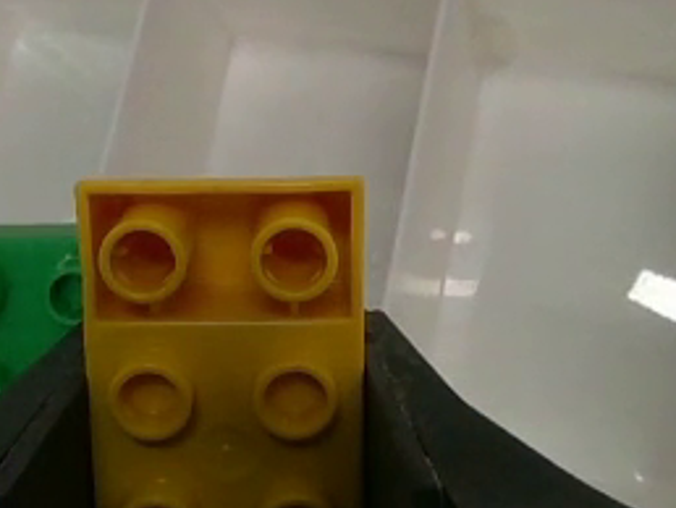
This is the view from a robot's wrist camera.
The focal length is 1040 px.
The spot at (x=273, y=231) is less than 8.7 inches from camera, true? yes
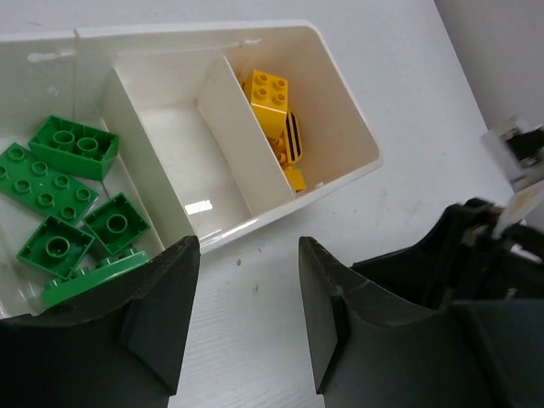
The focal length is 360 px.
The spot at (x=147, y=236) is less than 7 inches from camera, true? no
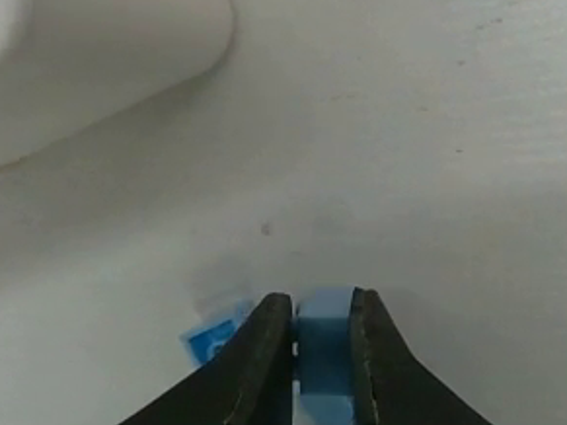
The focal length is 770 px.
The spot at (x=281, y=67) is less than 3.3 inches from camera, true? no
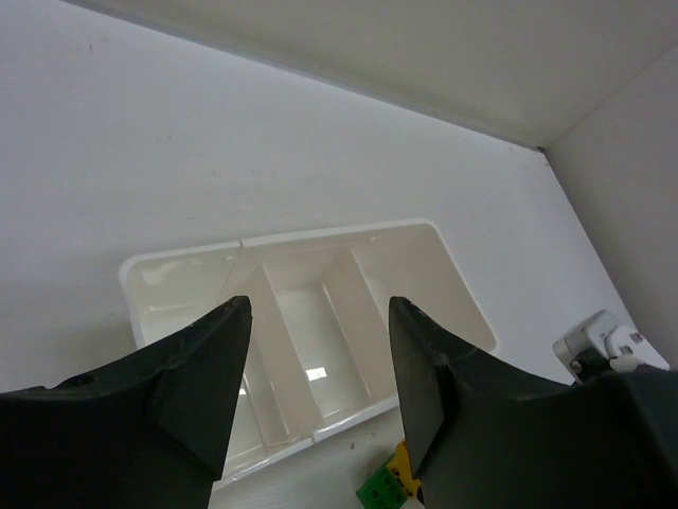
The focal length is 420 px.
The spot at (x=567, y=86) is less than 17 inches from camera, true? no
